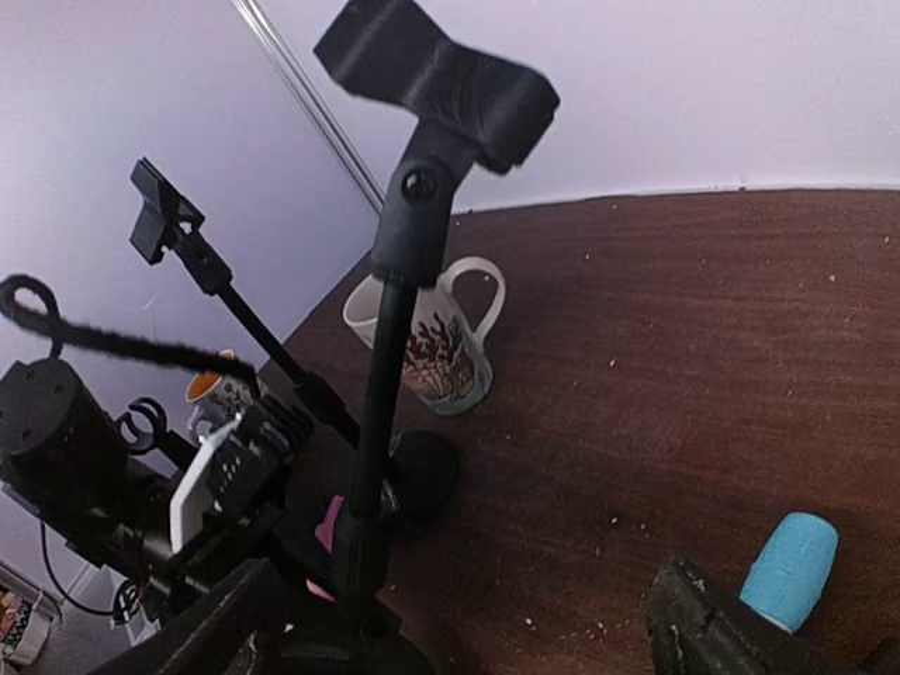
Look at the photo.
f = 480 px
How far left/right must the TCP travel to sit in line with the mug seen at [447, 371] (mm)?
Left: 11 millimeters.

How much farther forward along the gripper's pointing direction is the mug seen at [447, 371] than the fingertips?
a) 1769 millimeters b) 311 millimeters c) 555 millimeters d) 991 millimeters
b)

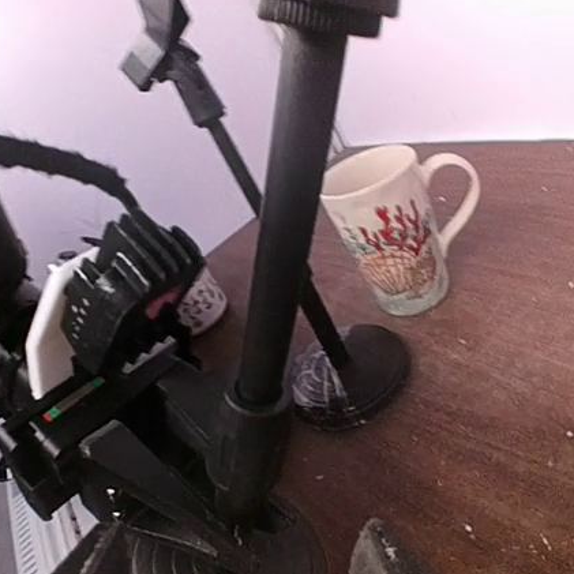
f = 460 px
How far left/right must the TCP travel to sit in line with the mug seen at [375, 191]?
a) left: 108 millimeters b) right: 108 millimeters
b)

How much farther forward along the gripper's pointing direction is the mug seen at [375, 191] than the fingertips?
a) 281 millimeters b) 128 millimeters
a)

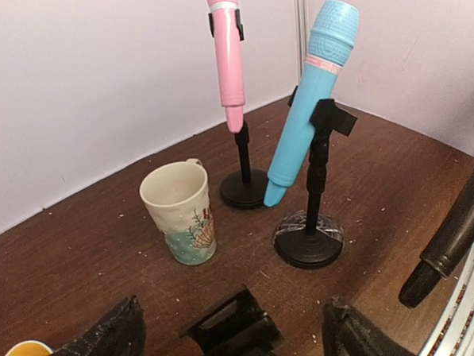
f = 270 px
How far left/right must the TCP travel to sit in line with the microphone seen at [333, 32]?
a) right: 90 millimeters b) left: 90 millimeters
a)

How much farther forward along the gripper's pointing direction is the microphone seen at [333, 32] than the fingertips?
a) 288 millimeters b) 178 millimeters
b)

